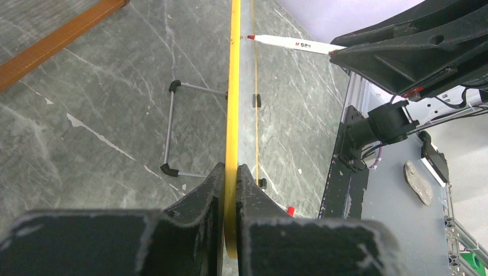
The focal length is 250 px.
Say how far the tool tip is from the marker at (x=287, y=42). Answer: 13.9 cm.
